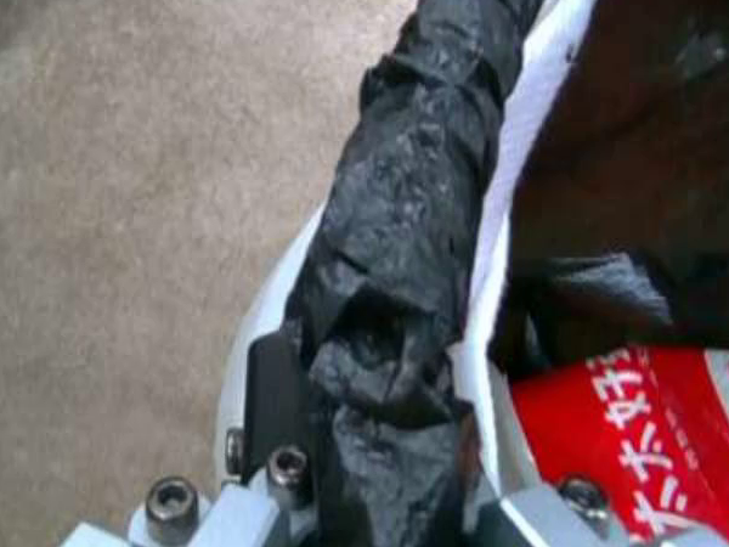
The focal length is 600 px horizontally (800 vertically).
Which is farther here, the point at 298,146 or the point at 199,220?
the point at 298,146

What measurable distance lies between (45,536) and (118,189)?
23.2 cm

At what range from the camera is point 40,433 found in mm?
400

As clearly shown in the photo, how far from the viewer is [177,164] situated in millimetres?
538

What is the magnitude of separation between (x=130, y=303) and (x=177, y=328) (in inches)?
1.65

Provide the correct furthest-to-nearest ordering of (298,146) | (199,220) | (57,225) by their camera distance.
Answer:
(298,146), (199,220), (57,225)

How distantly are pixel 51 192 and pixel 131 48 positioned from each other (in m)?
0.152

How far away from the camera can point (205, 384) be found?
1.528ft

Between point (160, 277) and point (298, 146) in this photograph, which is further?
point (298, 146)

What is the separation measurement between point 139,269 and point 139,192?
6.0cm

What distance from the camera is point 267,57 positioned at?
634 mm

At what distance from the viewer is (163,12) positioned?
23.76 inches

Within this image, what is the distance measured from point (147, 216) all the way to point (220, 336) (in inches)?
4.14

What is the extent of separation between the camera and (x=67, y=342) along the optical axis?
434mm

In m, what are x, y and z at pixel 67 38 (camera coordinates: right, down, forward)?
(-0.286, -0.171, 0.546)

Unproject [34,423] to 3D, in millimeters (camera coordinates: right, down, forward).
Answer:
(-242, 82, 401)

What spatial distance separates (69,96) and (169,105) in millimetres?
91

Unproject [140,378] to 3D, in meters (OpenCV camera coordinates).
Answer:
(-0.177, 0.062, 0.446)

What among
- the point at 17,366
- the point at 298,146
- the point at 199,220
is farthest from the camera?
the point at 298,146

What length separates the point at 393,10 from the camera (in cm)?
74.2

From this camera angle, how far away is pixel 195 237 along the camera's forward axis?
0.515m

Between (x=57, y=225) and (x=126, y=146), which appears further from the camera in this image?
(x=126, y=146)

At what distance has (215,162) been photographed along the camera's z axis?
55.5cm
